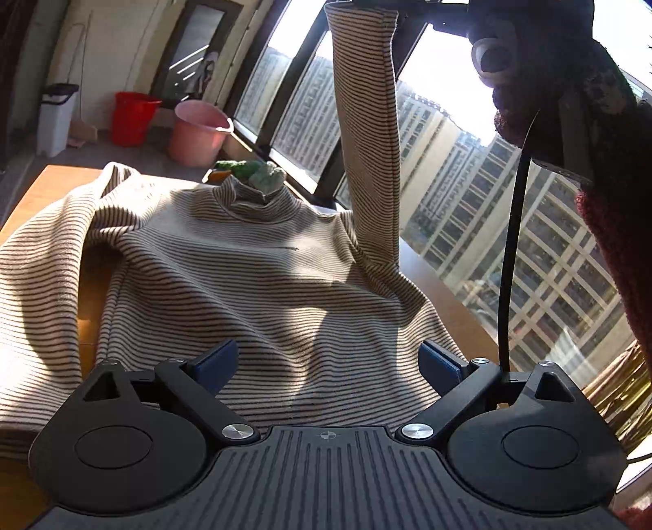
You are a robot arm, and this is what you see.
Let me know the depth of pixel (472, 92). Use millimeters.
958 millimeters

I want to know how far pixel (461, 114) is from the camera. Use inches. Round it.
40 inches

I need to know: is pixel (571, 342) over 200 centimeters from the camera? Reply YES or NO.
NO

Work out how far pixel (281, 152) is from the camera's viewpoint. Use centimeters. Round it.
180 centimeters

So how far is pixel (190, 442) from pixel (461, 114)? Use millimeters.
1283 millimeters

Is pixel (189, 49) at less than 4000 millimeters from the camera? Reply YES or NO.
YES

